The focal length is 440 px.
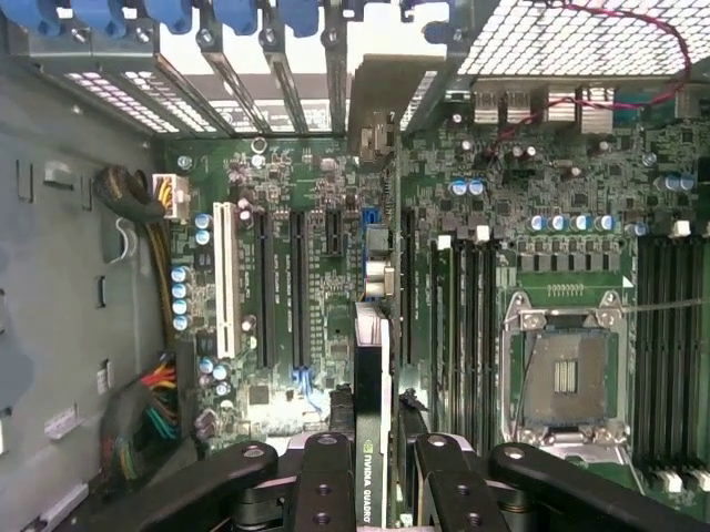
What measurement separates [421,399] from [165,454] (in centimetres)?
13.9

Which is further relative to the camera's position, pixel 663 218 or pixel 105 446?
pixel 663 218

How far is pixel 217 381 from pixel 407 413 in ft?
0.501

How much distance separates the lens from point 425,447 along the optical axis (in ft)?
0.344

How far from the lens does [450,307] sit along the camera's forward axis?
0.836 feet

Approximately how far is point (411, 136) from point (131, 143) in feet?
0.492

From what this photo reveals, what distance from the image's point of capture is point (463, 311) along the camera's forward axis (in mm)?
255

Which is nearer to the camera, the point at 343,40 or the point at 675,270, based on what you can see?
the point at 343,40

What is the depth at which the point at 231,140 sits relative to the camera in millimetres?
249

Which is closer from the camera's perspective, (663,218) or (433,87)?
(433,87)

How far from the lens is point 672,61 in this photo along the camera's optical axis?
0.199 m

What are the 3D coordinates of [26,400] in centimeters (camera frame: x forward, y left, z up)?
(14.7, 11.2, -4.4)

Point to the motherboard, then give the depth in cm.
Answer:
(300,178), 25.1 cm

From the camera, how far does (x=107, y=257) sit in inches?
7.85

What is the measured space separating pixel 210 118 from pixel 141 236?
0.237 feet

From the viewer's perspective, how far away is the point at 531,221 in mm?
248

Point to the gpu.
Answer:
(372, 378)

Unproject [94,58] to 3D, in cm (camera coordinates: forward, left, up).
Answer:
(14.3, 8.6, 7.0)

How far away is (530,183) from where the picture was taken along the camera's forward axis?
0.254 metres
